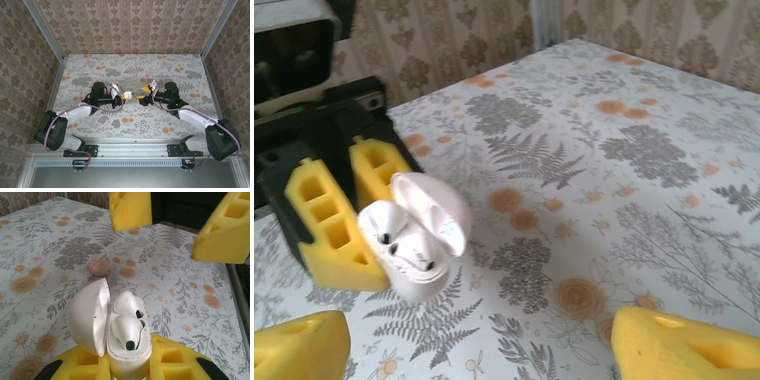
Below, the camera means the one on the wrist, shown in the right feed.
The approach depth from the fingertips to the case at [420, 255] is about 0.043 m.
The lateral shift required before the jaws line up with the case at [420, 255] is 0.022 m left.
